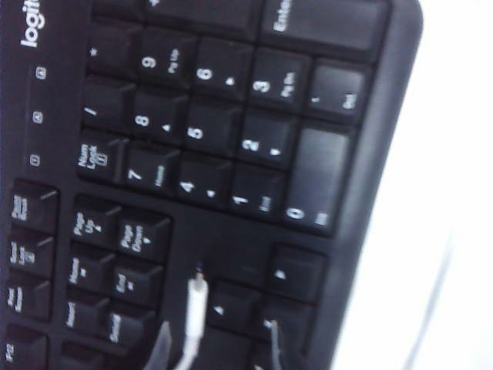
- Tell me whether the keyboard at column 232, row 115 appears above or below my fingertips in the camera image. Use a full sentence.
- The keyboard at column 232, row 115 appears above the fingertips in the camera image.
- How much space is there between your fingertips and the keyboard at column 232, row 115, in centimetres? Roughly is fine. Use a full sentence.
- The keyboard at column 232, row 115 lies roughly 6 cm from the fingertips.
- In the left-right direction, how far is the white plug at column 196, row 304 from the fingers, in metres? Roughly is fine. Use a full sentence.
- The side-to-side move that centers the gripper on the white plug at column 196, row 304 is 0.01 m left.
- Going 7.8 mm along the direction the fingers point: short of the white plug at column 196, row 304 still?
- yes
